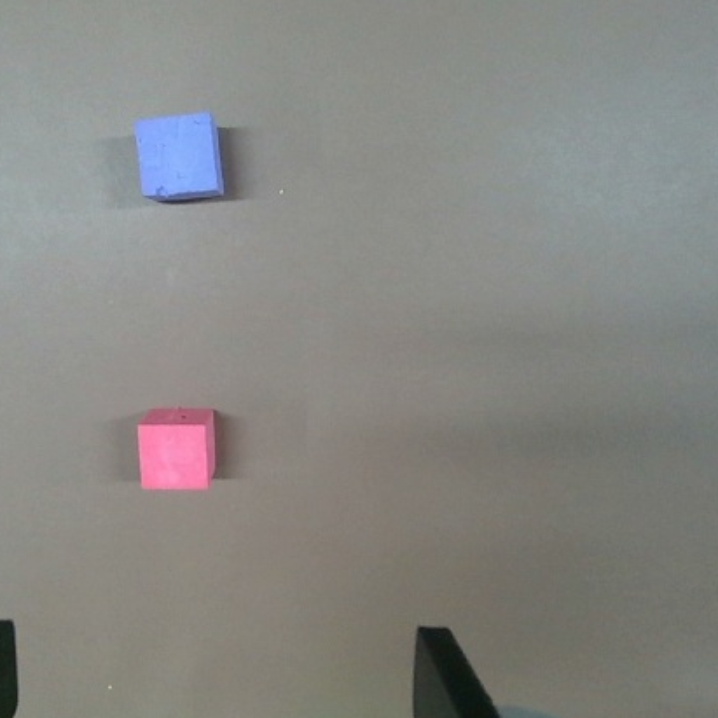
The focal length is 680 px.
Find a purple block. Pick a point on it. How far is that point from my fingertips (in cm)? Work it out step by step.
Where the fingertips would meet: pixel (216, 665), depth ≈ 16.4 cm
Purple block: pixel (180, 159), depth ≈ 53.7 cm
Forward = object depth − fingertip depth = 53.7 − 16.4 = 37.3 cm
Right of the fingertips ≈ -5.2 cm
Down from the fingertips ≈ -26.1 cm
Distance = √(forward² + right² + down²) = √(37.3² + (-5.2)² + (-26.1)²) = 45.8 cm
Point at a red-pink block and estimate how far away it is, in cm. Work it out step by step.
Location: (177, 449)
Edge pixels: (138, 449), (215, 449)
Apparent size = 215 − 138 = 77 px
Physical size ≈ 6.8 cm
Depth = focal length × physical size / apparent size = 680 × 6.8 / 77 = 60.1 cm
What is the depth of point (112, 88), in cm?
58.2
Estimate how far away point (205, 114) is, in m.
0.529
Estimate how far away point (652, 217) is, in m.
0.586
